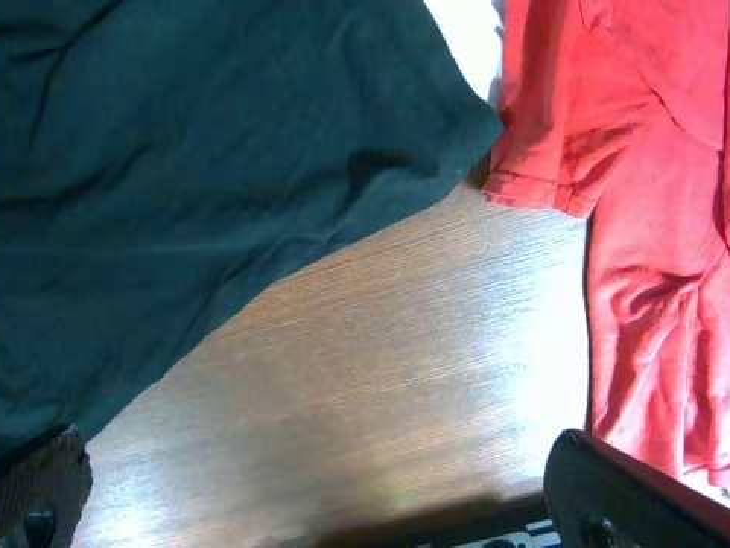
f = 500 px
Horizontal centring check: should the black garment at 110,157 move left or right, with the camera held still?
right

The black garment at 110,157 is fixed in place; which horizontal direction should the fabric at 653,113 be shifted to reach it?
left

